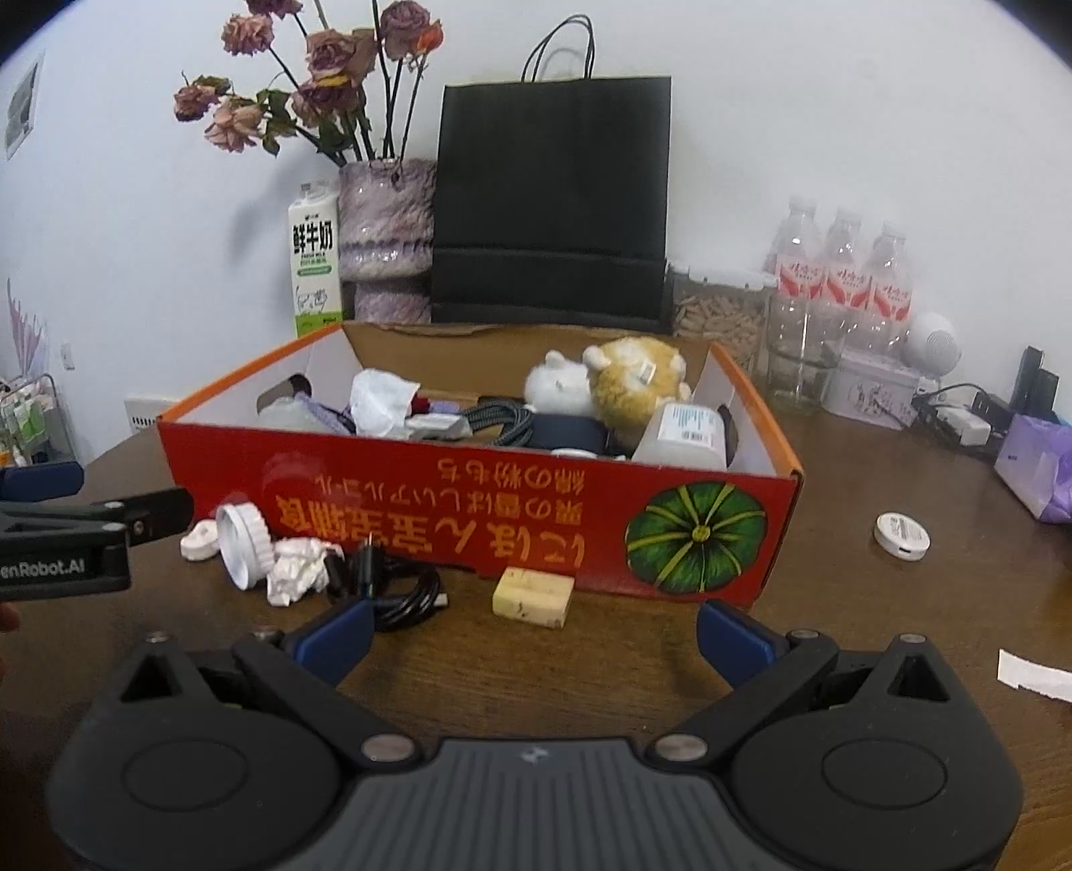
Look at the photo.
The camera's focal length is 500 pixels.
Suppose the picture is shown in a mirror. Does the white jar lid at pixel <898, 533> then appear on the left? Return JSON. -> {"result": "yes"}
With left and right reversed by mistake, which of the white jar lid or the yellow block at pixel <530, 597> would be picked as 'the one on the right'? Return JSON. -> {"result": "the yellow block"}
